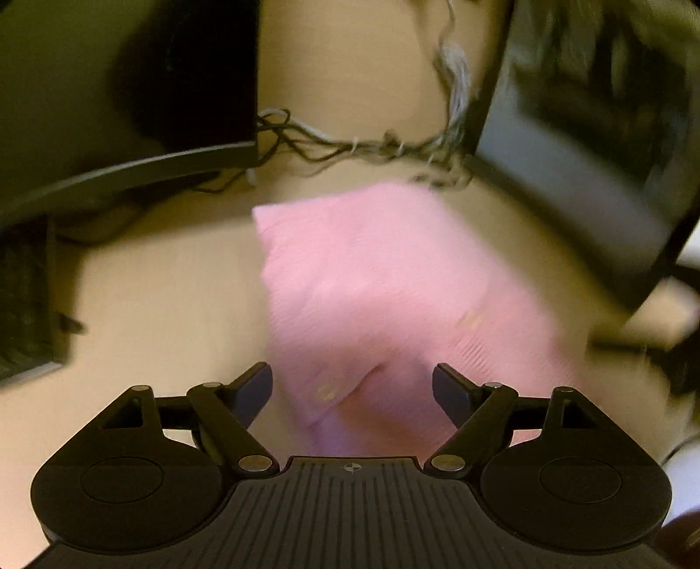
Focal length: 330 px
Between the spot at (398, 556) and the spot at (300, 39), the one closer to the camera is the spot at (398, 556).
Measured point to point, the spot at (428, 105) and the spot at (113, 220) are 47.4 centimetres apart.
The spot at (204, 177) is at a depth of 32.6 centimetres.
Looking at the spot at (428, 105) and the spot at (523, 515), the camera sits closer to the spot at (523, 515).
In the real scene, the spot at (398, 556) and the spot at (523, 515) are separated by 2.4 centimetres, point to point.
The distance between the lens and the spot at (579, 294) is 31.7 centimetres.
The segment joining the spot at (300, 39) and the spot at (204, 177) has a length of 21.2 centimetres.
